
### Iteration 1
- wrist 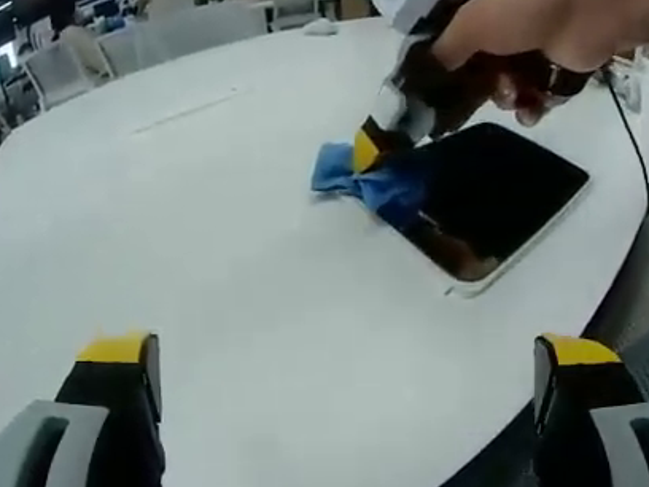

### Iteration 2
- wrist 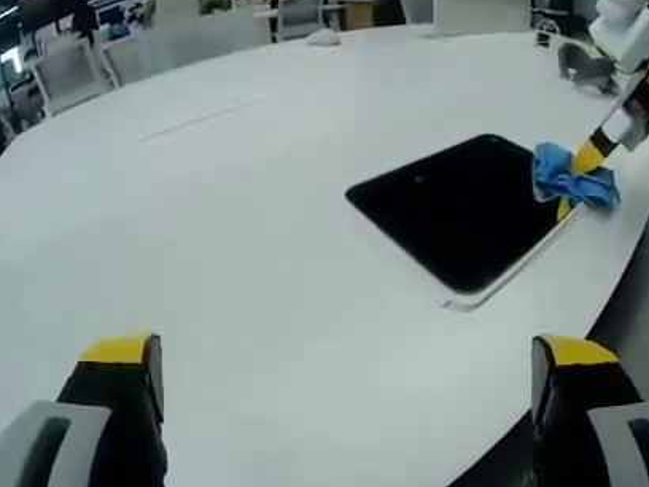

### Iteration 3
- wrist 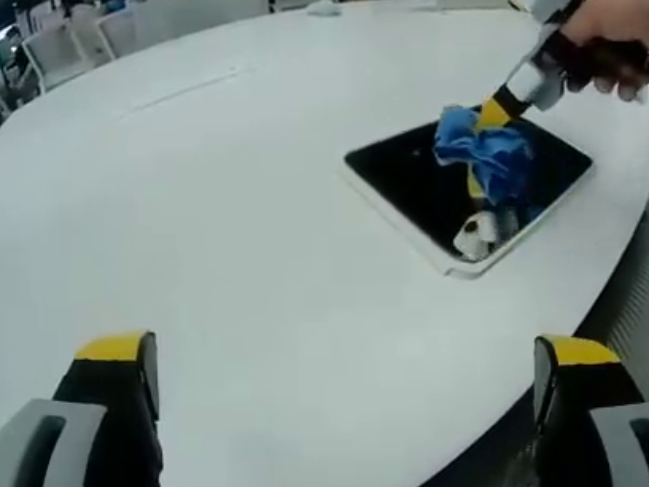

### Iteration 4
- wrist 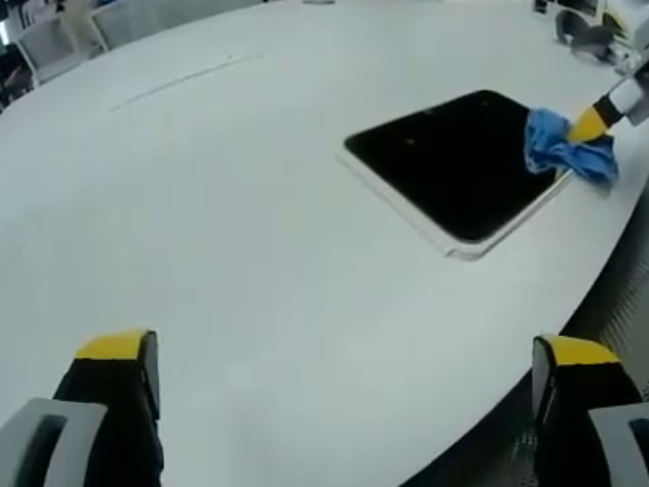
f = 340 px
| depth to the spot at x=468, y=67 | 44.0 cm. |
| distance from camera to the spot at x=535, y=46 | 53.2 cm. |
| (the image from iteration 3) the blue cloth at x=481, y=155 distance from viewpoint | 25.6 cm. |
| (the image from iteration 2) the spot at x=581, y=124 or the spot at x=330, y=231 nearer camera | The spot at x=330, y=231. |
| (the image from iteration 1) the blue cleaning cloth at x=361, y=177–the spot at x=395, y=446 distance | 20.2 cm. |
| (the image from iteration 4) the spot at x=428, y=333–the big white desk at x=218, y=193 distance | 21.2 cm. |
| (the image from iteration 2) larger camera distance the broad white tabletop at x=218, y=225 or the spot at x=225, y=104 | The spot at x=225, y=104. |
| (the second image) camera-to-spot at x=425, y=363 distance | 19.5 cm. |
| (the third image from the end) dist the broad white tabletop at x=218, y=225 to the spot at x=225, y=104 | 39.9 cm. |
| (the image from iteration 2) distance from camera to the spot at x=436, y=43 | 88.9 cm. |
